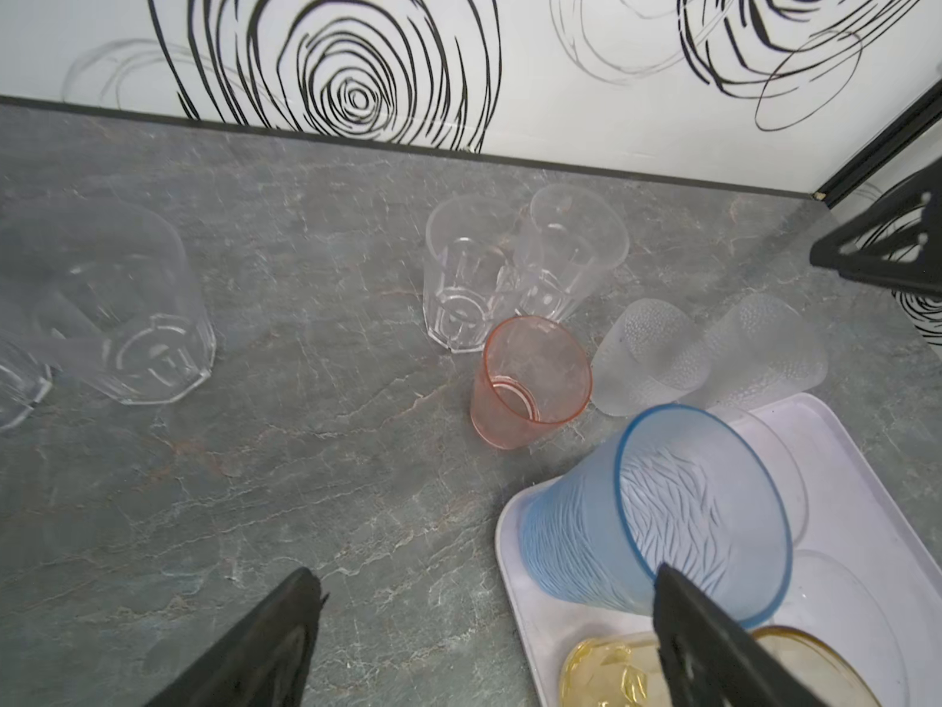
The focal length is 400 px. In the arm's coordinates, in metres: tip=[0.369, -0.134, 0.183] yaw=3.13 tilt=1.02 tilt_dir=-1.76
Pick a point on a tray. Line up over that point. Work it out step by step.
Tray: at (858, 528)
Going straight down, the gripper lands at: (405, 601)
Gap right in the image ≈ 0.400 m
Gap up in the image ≈ 0.051 m
Image right, in the arm's axes = (cos(yaw), sin(yaw)) = (cos(3.13), sin(3.13)) = (-1.000, 0.012)
Image up, in the arm's axes = (-sin(yaw), cos(yaw)) = (-0.012, -1.000)
Move = gap right × image right + gap up × image up = 0.400 × (-1.000, 0.012) + 0.051 × (-0.012, -1.000) = (-0.401, -0.046) m
Target = tip + move = (0.369, -0.134) + (-0.401, -0.046) = (-0.032, -0.180) m
Distance to move = √((-0.401)² + (-0.046)²) = 0.404 m
Lined up already (within 0.02 m)? 0.404 ≥ 0.02, so no
